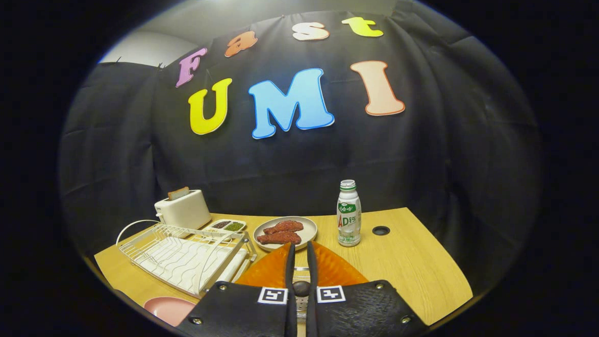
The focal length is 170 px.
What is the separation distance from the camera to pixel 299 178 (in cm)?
67.4

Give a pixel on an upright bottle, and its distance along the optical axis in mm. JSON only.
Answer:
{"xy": [349, 216], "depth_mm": 373}

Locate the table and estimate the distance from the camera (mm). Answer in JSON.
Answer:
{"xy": [420, 267], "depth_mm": 220}

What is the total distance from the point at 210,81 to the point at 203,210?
776 mm

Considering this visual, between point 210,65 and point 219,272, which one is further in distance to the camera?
point 210,65

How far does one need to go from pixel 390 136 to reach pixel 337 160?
0.782ft

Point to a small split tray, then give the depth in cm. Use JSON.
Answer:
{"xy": [228, 225], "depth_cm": 58.4}

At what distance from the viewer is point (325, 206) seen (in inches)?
26.11

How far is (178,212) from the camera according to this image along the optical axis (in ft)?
1.585

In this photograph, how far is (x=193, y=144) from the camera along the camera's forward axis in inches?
29.97

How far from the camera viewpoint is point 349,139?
602 millimetres

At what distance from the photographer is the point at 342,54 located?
55.4 centimetres

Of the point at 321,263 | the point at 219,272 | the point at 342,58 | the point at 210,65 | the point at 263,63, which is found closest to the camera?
the point at 321,263

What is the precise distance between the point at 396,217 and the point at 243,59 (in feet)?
3.560

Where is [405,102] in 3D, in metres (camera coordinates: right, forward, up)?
(0.419, 0.519, 0.310)

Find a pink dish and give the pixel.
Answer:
(168, 309)

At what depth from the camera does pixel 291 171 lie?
2.225 feet

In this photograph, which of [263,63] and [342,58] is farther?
[263,63]

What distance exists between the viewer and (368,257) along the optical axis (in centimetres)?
32.5

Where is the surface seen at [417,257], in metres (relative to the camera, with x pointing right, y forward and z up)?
(0.275, 0.263, -0.233)

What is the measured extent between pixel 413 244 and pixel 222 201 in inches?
32.44
